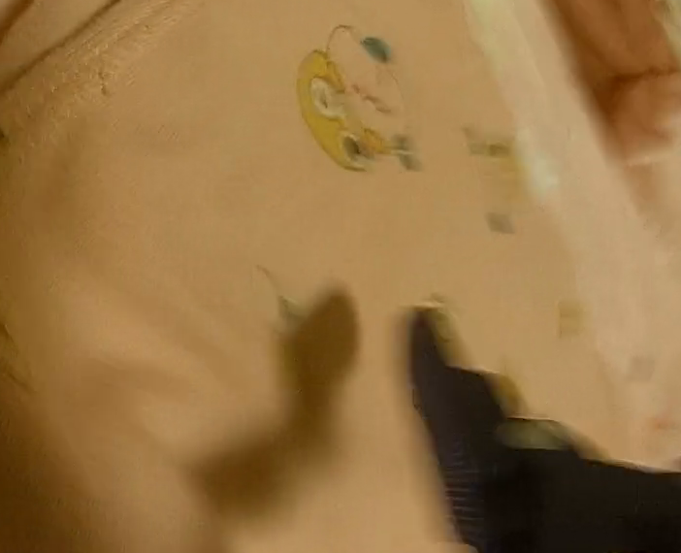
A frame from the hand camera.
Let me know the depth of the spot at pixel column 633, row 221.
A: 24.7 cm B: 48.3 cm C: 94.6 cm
B
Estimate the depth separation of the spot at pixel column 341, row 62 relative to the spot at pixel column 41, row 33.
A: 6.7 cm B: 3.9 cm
A
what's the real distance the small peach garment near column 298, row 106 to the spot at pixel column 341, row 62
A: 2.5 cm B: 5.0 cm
A
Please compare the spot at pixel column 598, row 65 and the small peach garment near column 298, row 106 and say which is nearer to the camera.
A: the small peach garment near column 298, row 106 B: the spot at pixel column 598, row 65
A
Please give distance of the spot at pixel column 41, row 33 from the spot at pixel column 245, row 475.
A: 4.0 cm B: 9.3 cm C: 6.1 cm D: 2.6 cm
B
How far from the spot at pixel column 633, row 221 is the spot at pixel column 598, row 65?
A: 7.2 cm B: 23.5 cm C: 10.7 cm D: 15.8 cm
D
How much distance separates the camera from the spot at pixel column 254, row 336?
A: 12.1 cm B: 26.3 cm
A
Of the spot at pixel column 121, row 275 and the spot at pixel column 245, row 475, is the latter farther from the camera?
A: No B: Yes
B
